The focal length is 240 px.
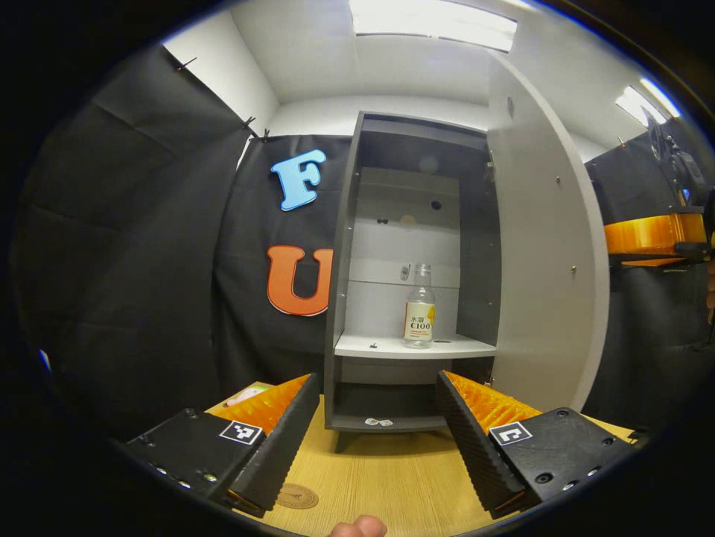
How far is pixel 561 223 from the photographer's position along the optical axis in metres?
0.258

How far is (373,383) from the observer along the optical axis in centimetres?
62.3

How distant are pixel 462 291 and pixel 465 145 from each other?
0.472 metres

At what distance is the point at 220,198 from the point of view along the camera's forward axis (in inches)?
33.59

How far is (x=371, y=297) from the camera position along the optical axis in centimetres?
69.0

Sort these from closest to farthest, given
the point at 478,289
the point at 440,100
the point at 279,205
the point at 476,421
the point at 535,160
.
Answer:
the point at 476,421 < the point at 535,160 < the point at 478,289 < the point at 279,205 < the point at 440,100

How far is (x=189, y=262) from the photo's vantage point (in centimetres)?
74.0

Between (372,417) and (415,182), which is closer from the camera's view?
(372,417)

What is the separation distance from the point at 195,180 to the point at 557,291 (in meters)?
1.125

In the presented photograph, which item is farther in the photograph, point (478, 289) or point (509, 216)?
point (478, 289)

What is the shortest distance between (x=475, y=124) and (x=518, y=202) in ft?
5.084

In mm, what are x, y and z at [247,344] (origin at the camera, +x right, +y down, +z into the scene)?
(-458, 345, 861)

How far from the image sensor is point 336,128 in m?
1.406

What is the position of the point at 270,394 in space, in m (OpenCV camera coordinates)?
(-0.051, 0.079, 0.110)

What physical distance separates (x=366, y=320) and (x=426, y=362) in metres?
0.227

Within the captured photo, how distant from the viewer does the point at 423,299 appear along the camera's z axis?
46.5 cm

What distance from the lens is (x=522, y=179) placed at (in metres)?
0.356

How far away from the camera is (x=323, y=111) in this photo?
4.781ft

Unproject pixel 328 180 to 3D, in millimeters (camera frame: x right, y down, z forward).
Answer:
(-137, -437, 977)

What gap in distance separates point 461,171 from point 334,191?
0.531 meters

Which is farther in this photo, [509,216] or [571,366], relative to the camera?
[509,216]

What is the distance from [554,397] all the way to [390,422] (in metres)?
0.320

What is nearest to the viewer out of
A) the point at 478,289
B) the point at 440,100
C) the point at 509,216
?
the point at 509,216
